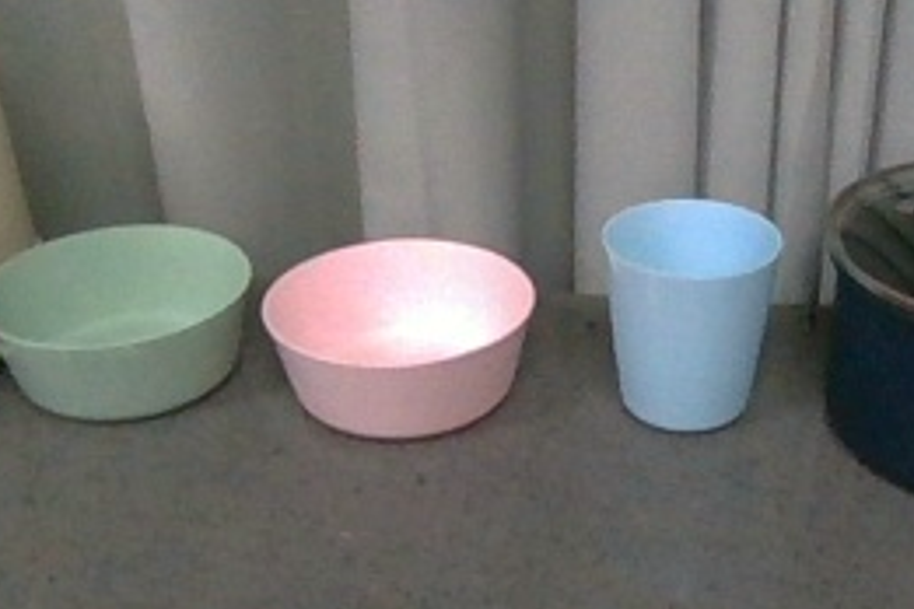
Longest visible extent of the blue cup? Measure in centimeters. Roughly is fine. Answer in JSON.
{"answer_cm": 10}
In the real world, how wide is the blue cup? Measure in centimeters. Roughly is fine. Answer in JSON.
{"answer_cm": 6}
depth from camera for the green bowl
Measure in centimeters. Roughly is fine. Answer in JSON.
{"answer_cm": 66}
